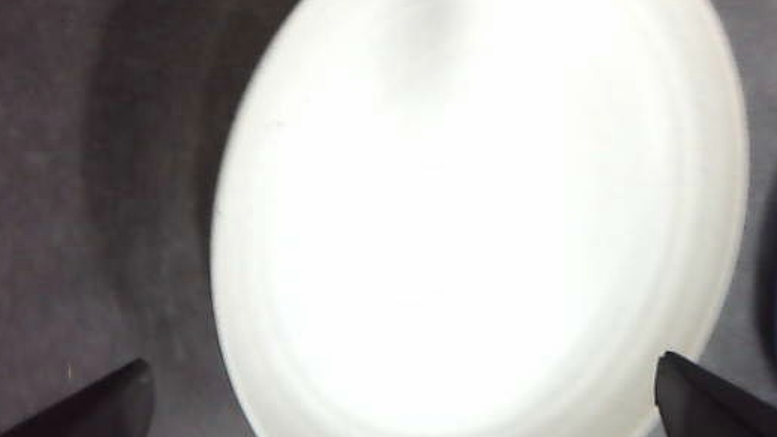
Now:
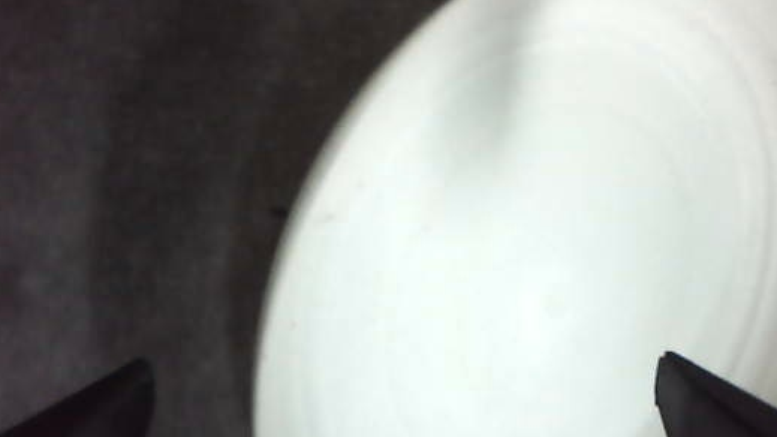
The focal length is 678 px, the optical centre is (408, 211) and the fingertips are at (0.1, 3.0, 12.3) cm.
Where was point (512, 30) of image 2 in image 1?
out of view
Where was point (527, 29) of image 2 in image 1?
out of view
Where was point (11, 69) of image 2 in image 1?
out of view
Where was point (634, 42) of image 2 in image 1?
out of view
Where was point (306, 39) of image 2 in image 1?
out of view
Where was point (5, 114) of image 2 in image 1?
[19, 21]
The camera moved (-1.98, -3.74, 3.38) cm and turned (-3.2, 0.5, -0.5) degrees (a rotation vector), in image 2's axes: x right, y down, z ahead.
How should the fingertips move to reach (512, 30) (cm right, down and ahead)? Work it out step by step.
Match in image 1: out of view, so can't triangulate
Estimated depth ~ 16.5 cm
Right of the camera = (x - centre x) * depth / focal length = (512 - 408) * 16.5 / 678 = 2.5 cm
Down from the camera = (y - centre y) * depth / focal length = (30 - 211) * 16.5 / 678 = -4.4 cm
From the fingertips = (right, down, depth) - fingertips = (2.5, -4.4, 16.5) - (0.1, 3.0, 12.3) = (2.4, -7.4, 4.2) cm
Between the fingers? no
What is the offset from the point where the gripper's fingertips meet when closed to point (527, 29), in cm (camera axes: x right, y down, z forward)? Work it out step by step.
Match in image 1: out of view, so can't triangulate
Estimated depth ~ 16.9 cm
Right of the camera = (x - centre x) * depth / focal length = (527 - 408) * 16.9 / 678 = 3.0 cm
Down from the camera = (y - centre y) * depth / focal length = (29 - 211) * 16.9 / 678 = -4.5 cm
From the fingertips = (right, down, depth) - fingertips = (3.0, -4.5, 16.9) - (0.1, 3.0, 12.3) = (2.9, -7.5, 4.6) cm
Between the fingers? no
